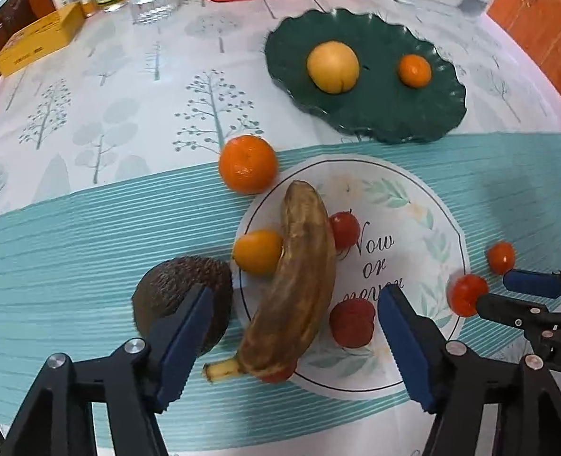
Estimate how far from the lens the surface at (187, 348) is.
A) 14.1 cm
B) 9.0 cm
B) 9.0 cm
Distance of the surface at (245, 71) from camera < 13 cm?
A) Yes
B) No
B) No
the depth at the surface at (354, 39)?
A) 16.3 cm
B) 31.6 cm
B) 31.6 cm
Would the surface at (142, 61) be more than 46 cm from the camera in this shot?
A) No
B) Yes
A) No
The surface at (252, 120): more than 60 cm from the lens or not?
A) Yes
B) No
B) No
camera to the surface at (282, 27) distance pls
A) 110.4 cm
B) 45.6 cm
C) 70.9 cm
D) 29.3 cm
D) 29.3 cm
